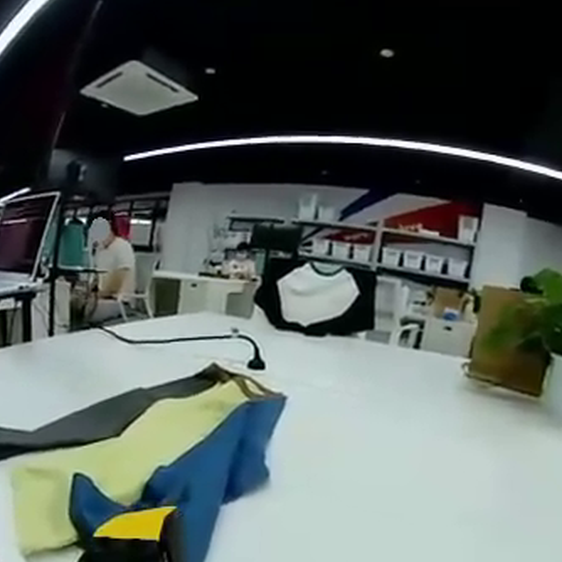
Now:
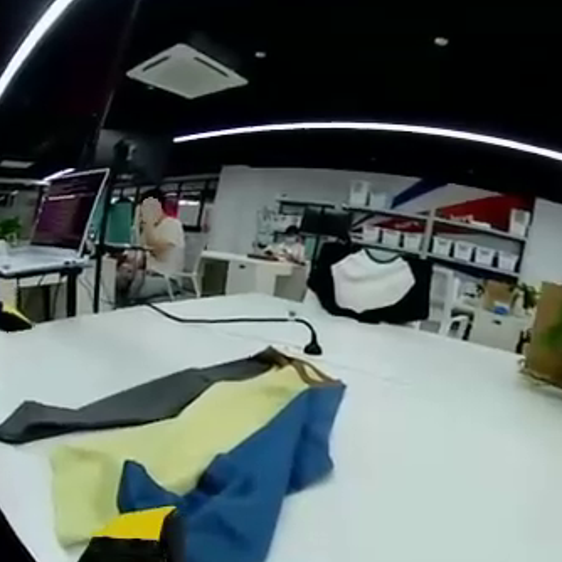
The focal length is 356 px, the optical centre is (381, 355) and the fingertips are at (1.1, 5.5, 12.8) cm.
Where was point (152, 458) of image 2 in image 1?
[99, 473]
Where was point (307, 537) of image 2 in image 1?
[248, 543]
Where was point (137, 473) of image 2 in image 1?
[85, 488]
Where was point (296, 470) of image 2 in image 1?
[233, 479]
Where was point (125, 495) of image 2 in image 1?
[75, 508]
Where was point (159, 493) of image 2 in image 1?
[108, 504]
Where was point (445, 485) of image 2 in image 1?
[382, 488]
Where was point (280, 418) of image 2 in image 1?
[219, 431]
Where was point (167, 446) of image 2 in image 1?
[113, 462]
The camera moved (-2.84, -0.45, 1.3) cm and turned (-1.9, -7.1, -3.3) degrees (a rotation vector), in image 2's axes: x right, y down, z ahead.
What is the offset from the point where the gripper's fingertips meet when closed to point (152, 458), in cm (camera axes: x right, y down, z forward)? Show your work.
Match in image 1: (99, 473)
Lens distortion: too large to triangulate
Depth ≈ 23.8 cm
Right of the camera ≈ -18.8 cm
Down from the camera ≈ 8.4 cm
From the fingertips = (right, down, depth) − fingertips = (-18.8, 8.4, 23.8) − (1.1, 5.5, 12.8) = (-19.9, 2.9, 11.0) cm
If I closed now, would that point be between the fingertips? no
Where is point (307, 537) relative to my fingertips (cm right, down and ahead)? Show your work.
Match in image 1: (248, 543)
Lens distortion: too large to triangulate
Depth ≈ 23.4 cm
Right of the camera ≈ -5.5 cm
Down from the camera ≈ 13.4 cm
From the fingertips = (right, down, depth) − fingertips = (-5.5, 13.4, 23.4) − (1.1, 5.5, 12.8) = (-6.6, 7.9, 10.6) cm
If I closed now, would that point be between the fingertips? no
